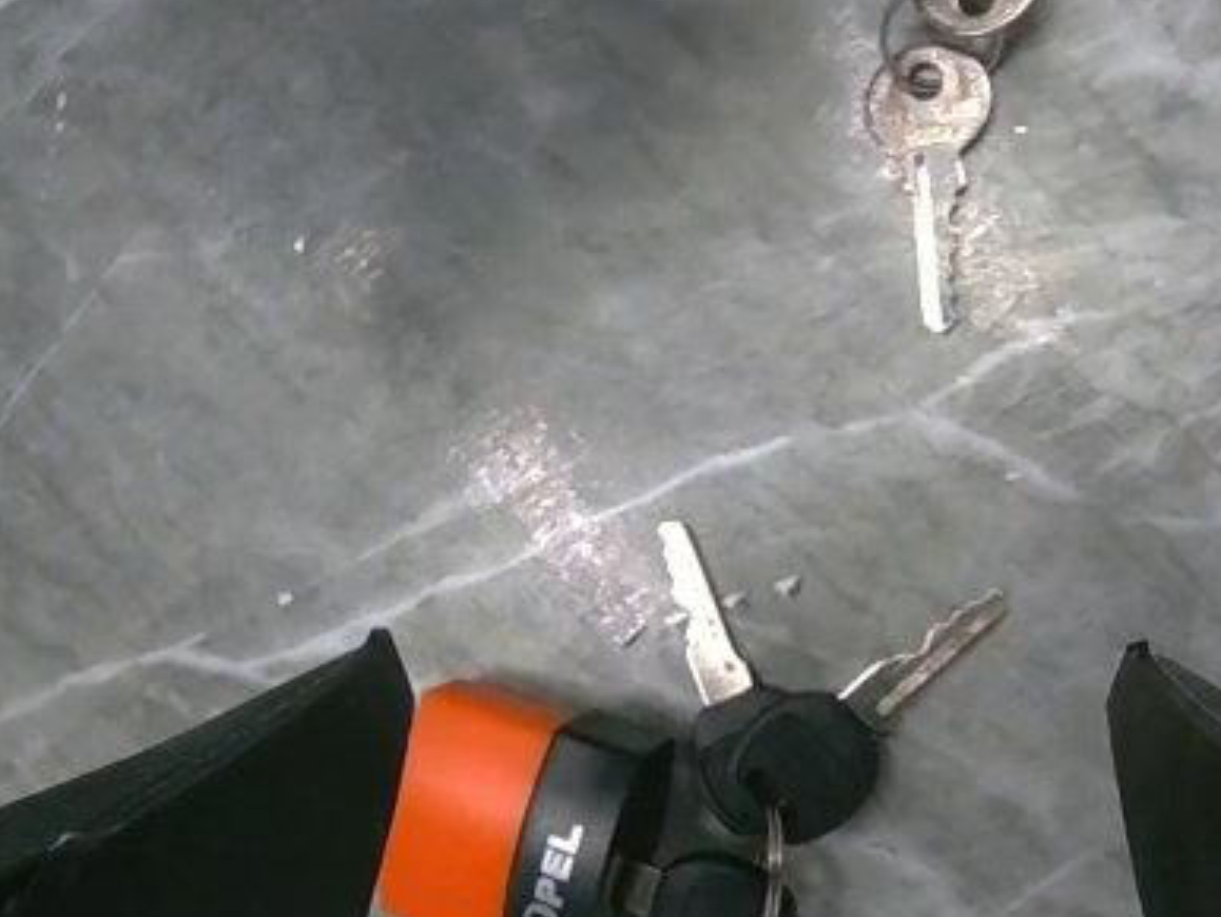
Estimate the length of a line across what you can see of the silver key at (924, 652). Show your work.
Actual span ~ 2.9 cm
Opposite edges: (861, 714), (983, 595)
Apparent span = sqrt((983 - 861)**2 + (714 - 595)**2) = 170 px
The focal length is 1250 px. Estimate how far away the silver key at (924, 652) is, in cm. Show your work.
Depth = focal length * actual span / apparent span = 1250 * 2.9 / 170 = 21.3 cm
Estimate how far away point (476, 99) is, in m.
0.214
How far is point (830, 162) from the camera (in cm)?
20.3
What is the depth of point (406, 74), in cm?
21.6
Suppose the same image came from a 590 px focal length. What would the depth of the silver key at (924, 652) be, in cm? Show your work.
Depth = focal length * actual span / apparent span = 590 * 2.9 / 170 = 10.1 cm
